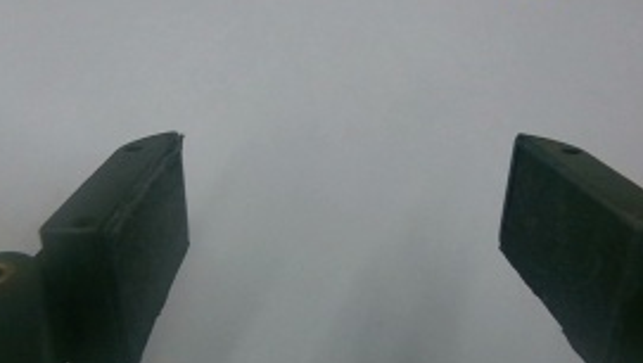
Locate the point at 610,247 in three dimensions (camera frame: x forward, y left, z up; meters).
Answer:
(0.079, -0.044, -0.010)

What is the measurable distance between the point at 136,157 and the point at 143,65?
0.426ft

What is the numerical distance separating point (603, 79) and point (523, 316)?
0.104m

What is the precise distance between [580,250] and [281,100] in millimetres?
132

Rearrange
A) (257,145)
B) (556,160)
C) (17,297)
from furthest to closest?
(257,145)
(556,160)
(17,297)

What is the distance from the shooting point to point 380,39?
0.213 meters

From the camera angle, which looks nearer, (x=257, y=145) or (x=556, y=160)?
(x=556, y=160)

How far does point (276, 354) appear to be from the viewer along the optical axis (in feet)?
0.467

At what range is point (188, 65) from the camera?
0.210 m

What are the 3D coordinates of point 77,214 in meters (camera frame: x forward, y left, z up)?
(0.077, 0.037, -0.005)

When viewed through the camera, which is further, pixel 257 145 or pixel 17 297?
pixel 257 145

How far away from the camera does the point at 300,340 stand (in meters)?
0.144

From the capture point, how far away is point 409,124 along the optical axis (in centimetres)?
18.7

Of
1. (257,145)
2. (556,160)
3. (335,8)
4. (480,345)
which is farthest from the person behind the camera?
(335,8)

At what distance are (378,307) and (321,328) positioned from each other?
1.8 centimetres

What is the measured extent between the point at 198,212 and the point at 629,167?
0.472 feet

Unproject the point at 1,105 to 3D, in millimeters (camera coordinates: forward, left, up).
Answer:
(203, 128, 30)

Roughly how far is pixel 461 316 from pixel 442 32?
0.122 metres

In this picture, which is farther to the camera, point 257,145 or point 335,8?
point 335,8

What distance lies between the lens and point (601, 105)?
0.187m

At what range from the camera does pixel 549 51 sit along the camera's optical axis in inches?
8.05

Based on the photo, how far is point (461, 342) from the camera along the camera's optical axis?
0.141m

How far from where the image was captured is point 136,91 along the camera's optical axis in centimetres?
20.3
